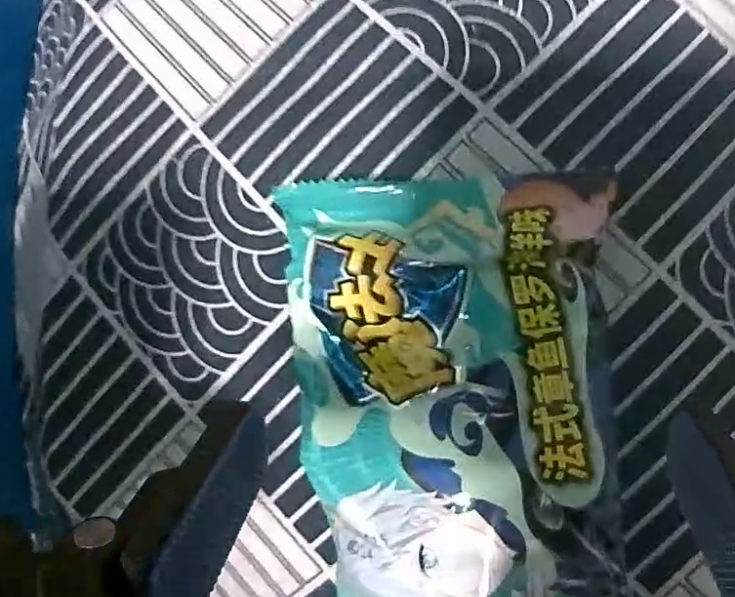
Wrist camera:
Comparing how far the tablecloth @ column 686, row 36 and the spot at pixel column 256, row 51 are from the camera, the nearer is the tablecloth @ column 686, row 36.
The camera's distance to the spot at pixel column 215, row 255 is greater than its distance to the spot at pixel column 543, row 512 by 6 centimeters.
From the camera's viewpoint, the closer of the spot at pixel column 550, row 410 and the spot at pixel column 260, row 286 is the spot at pixel column 550, row 410.
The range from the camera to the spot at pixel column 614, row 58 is 17 centimeters.
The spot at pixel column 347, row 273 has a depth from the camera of 16 centimeters.
